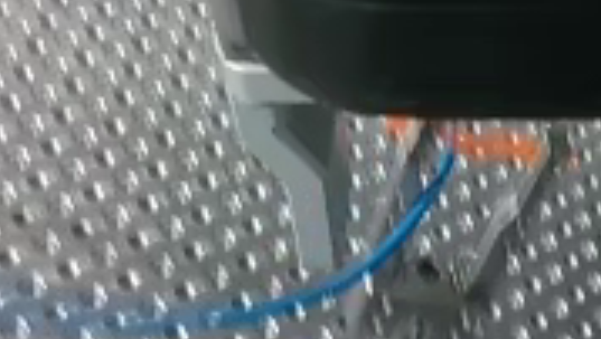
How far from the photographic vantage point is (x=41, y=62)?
0.454m

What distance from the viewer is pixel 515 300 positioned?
0.417 meters

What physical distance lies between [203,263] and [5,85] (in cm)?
11.7

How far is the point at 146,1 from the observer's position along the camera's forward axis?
50.6 centimetres

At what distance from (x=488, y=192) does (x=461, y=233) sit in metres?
0.035

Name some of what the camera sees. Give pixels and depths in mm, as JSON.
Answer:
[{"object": "clip", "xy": [434, 290], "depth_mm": 234}]

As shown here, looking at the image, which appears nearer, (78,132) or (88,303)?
(88,303)

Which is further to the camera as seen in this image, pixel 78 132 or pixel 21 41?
pixel 21 41

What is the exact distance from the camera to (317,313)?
384mm

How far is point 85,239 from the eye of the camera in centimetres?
38.6

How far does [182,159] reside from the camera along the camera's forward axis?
1.418ft

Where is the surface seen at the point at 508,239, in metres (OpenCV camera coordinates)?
(0.091, 0.031, 0.438)

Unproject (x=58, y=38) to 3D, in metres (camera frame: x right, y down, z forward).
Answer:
(-0.105, -0.057, 0.470)

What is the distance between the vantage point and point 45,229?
1.261 feet

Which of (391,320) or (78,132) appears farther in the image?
(78,132)

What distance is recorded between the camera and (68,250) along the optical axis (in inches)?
14.98

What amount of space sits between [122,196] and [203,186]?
3.4cm

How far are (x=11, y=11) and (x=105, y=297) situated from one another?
166mm
